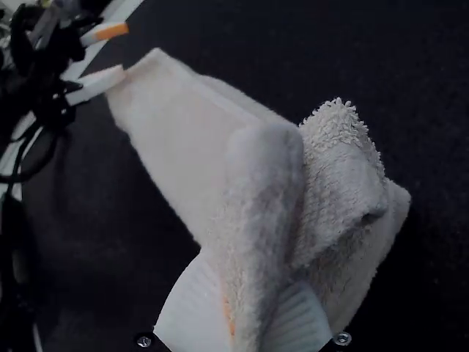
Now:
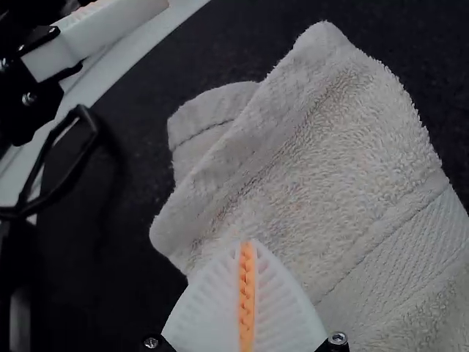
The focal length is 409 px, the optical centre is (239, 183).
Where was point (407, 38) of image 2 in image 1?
[200, 18]
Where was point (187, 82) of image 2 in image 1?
hidden
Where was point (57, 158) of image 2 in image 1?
[29, 158]
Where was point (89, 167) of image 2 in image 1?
[51, 149]
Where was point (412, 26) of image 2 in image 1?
[203, 11]
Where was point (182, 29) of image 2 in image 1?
[96, 58]
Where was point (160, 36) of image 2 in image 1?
[83, 67]
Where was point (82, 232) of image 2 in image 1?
[52, 178]
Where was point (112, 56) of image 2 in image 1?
hidden
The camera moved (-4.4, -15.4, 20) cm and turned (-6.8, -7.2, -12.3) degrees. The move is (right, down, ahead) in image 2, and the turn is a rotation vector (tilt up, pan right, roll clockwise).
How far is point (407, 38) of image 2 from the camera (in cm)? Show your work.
In image 1: (200, 18)
Lens distortion: too large to triangulate
Estimated depth ≈ 20.3 cm
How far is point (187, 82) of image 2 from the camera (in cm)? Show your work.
In image 1: hidden, so can't triangulate
Estimated depth ≈ 32.8 cm
